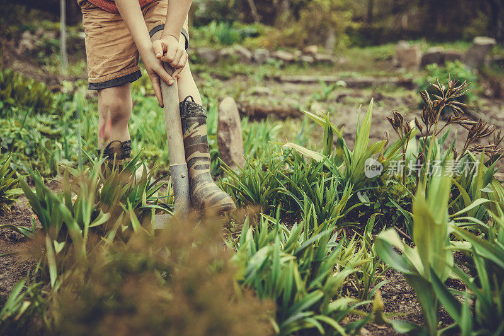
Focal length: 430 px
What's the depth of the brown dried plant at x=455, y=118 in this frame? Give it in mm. 852mm
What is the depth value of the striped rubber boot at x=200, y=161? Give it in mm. 887mm
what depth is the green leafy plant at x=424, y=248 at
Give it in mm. 661mm
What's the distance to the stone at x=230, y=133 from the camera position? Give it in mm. 1205mm
